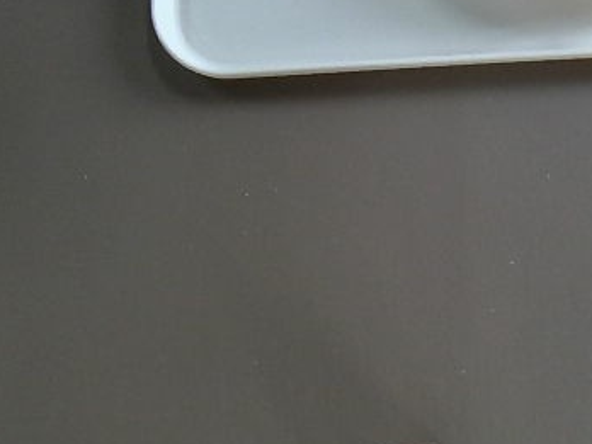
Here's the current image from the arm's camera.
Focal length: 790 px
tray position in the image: x=320, y=0
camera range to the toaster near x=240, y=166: toaster not visible
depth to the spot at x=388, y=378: 353 millimetres
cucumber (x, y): no cucumber in this image
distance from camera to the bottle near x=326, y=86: not in the image
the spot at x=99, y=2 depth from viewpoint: 397 millimetres
